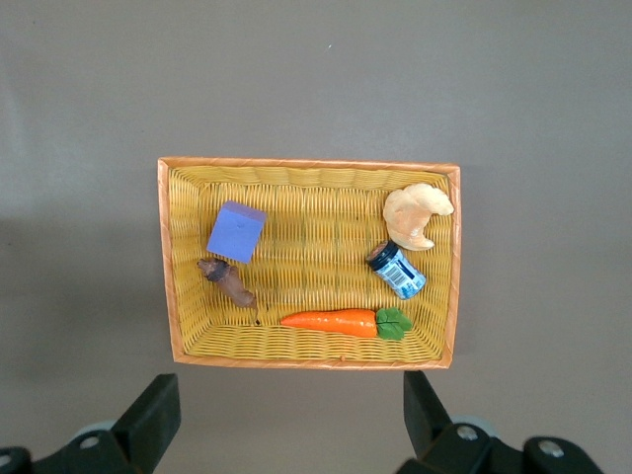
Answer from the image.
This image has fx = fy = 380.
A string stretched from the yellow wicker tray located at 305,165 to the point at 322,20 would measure 8 in.
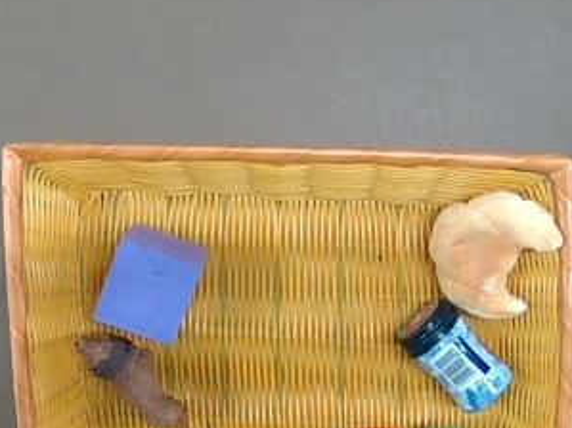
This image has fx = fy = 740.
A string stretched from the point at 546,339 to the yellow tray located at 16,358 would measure 15 in.
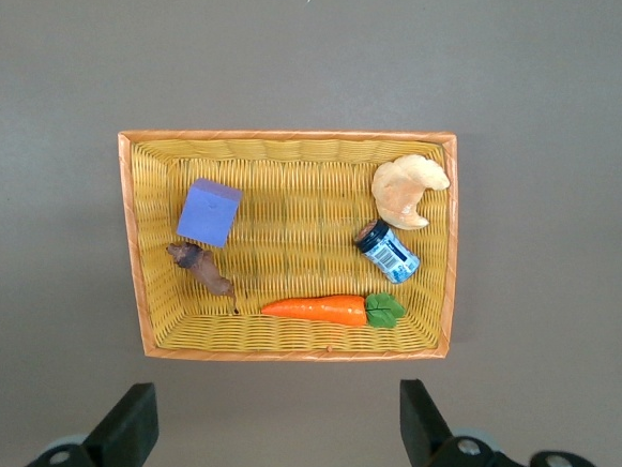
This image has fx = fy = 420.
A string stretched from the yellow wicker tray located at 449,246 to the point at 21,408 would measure 26 in.
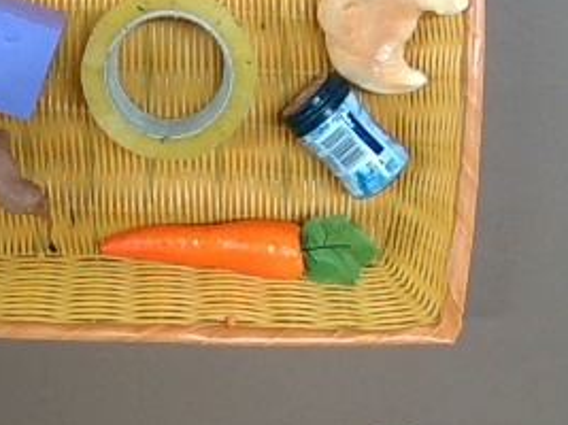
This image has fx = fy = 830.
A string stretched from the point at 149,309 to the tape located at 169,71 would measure 6 in.
